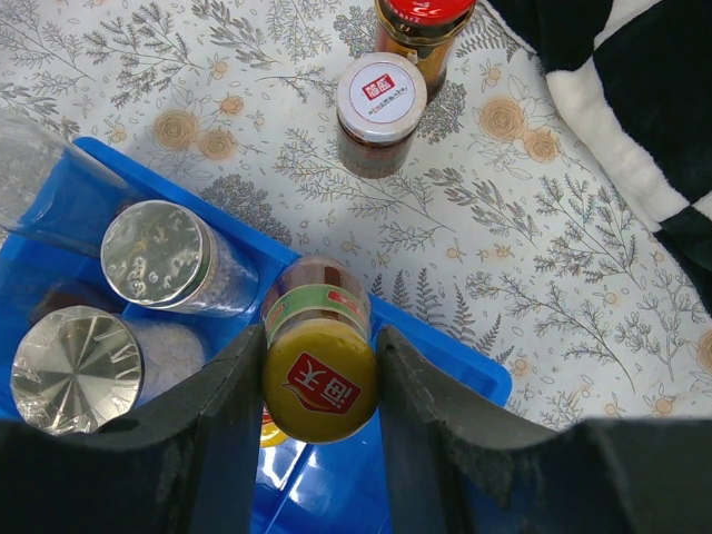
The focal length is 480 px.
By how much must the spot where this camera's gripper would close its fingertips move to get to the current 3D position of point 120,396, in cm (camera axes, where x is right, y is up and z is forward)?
(-10.8, -4.5, 8.5)

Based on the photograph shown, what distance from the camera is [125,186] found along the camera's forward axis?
29.3 centimetres

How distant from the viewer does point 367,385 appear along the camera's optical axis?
0.419ft

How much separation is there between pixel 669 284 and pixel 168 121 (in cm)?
45.2

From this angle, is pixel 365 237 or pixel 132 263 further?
pixel 365 237

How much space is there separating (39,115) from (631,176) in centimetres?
50.5

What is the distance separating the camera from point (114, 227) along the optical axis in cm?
25.2

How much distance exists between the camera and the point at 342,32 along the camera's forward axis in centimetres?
43.9

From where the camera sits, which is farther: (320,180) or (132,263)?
(320,180)

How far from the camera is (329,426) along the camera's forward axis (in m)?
0.13

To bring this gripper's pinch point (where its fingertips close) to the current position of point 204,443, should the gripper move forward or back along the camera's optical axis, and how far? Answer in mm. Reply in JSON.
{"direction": "back", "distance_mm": 80}

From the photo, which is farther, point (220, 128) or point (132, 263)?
point (220, 128)

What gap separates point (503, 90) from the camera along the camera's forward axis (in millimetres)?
435

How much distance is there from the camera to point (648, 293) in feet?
1.35

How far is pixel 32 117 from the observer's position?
42.0 cm

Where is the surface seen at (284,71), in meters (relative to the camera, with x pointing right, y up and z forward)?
(-0.066, 0.176, 0.432)

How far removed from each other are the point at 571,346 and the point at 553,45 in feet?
0.82

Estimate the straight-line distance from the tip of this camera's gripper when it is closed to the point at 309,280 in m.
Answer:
0.03

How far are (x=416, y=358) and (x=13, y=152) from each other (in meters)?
0.20

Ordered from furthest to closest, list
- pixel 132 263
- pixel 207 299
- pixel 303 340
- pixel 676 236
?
pixel 676 236 → pixel 207 299 → pixel 132 263 → pixel 303 340

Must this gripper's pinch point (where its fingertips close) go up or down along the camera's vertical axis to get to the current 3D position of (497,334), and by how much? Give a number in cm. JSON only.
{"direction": "down", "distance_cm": 3.6}

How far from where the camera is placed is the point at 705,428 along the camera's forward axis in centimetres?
3.5

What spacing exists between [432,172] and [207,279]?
0.23 m

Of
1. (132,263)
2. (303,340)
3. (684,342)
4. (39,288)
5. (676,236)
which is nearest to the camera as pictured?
(303,340)

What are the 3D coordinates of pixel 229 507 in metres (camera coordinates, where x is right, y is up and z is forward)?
(-0.023, -0.044, 0.085)

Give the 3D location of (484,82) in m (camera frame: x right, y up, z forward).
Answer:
(0.113, 0.163, 0.436)

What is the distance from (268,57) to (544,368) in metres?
0.36
